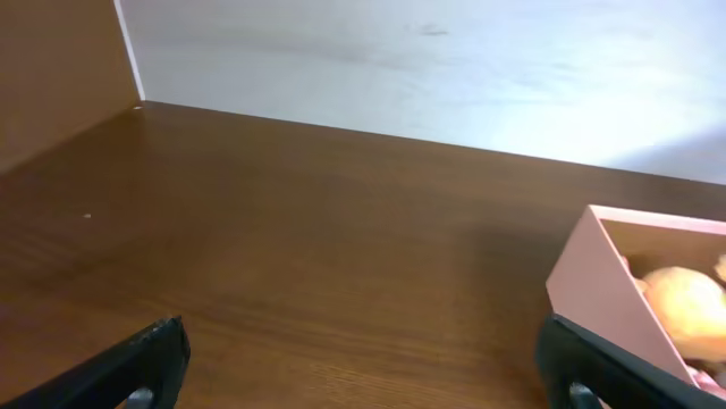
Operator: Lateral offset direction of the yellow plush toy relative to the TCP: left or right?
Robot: I'd say right.
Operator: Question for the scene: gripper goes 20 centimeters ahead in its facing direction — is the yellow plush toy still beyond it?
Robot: no
